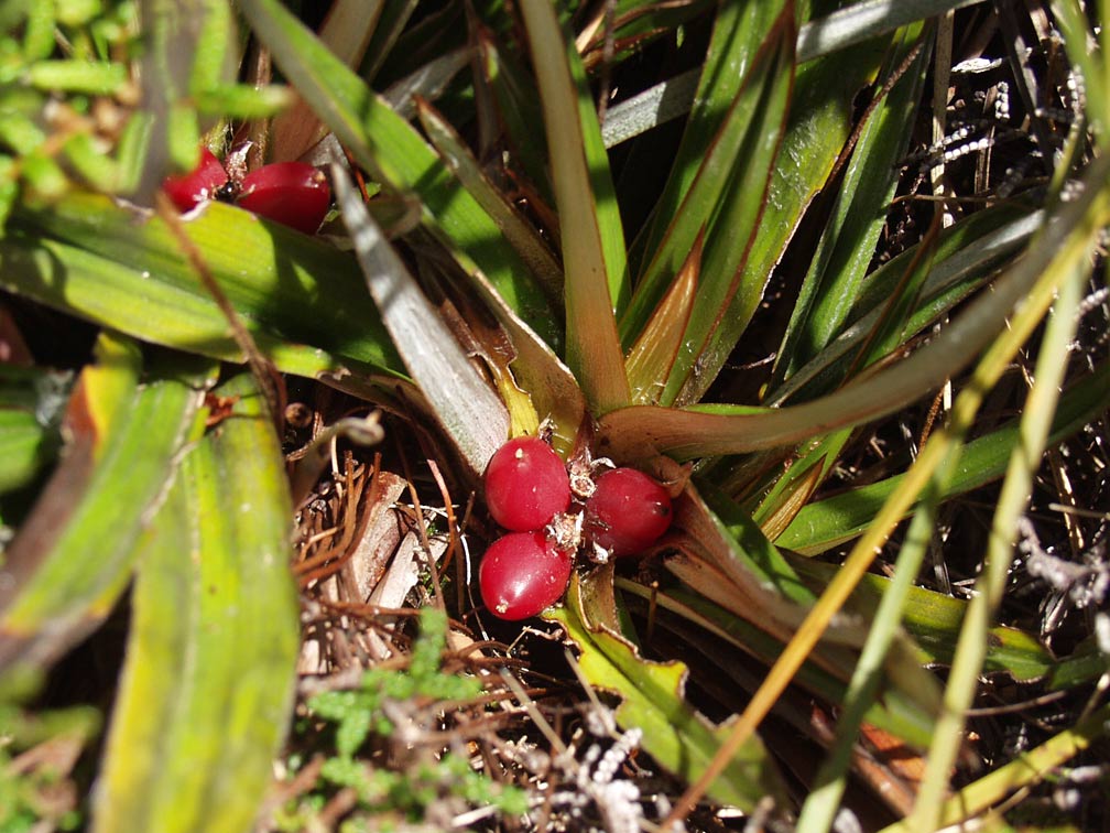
[request] Find the distance between the sunlit leaf at (425,337) and the glossy red fruit at (523,574). (Unit: centimetres)
[reply] 2.7 centimetres
[request] How far back from the lens is the glossy red fruit at (523,574)?
A. 23.2 centimetres B. 15.8 centimetres C. 10.7 centimetres
[reply] B
[request] What's the 3D distance the cluster of red berry at (550,515) to the green strap-like leaf at (720,193)?
A. 2.4 centimetres B. 3.8 centimetres
[reply] B
